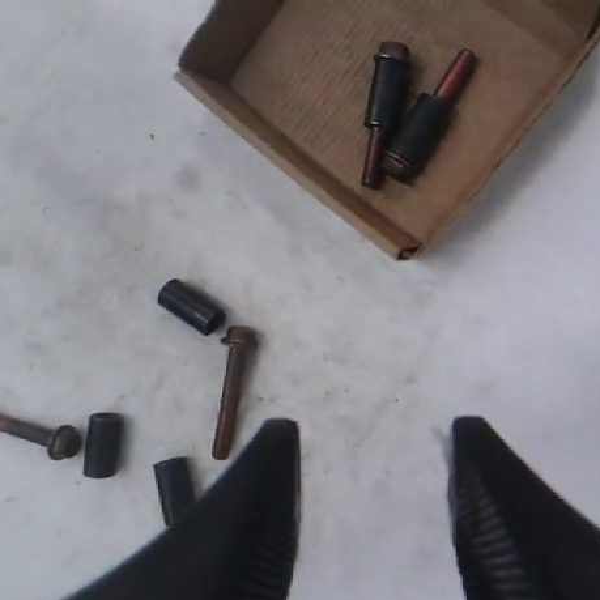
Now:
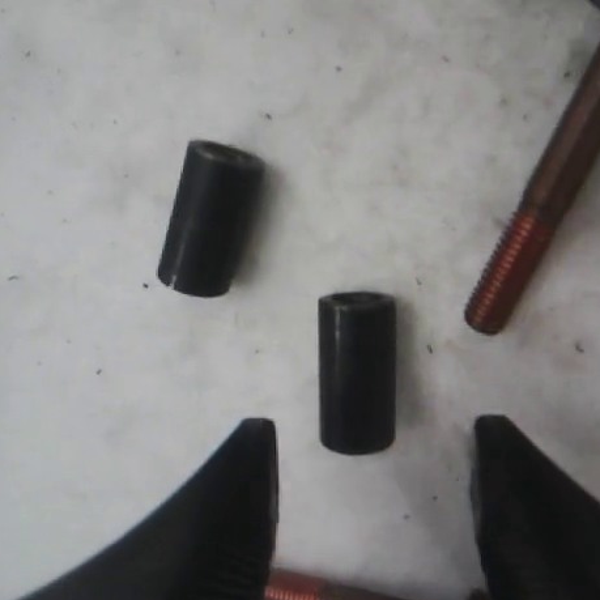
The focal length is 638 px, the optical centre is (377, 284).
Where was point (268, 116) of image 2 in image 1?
[124, 394]
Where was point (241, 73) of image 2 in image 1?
[110, 380]
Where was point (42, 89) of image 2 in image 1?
[21, 403]
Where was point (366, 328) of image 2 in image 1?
[173, 469]
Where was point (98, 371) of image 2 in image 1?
[59, 530]
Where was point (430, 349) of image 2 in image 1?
[205, 473]
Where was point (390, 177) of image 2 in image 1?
[175, 407]
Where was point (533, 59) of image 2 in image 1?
[216, 356]
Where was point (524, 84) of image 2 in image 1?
[215, 365]
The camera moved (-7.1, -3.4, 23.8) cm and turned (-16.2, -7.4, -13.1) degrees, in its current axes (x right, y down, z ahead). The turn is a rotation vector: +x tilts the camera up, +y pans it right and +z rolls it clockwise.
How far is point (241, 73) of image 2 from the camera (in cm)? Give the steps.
Same point in image 1: (110, 380)
Lens distortion: small
Without the rotation = (110, 380) rotated by (16.2, 7.4, 13.1) degrees = (206, 148)
Disparity in y = 148 - 73 = 75 px
Pixels from centre = 148 - 284 = -136 px
Depth = (focal length * move down - pixels from centre * move ahead) / disparity = (638 * (-3.4) - (-136) * 23.8) / 75 = (-2169.2 - (-3236.8)) / 75 = 1067.6 / 75 = 14.2 cm
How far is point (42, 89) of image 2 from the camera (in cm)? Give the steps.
Same point in image 1: (21, 403)
Lens distortion: small
Without the rotation = (21, 403) rotated by (16.2, 7.4, 13.1) degrees = (124, 151)
Disparity in x = 124 - 42 = 82 px
Pixels from centre = 124 - 377 = -253 px
Depth = (focal length * move right - pixels from centre * move ahead) / disparity = (638 * (-7.1) - (-253) * 23.8) / 82 = (-4529.8 - (-6021.4)) / 82 = 1491.6 / 82 = 18.2 cm
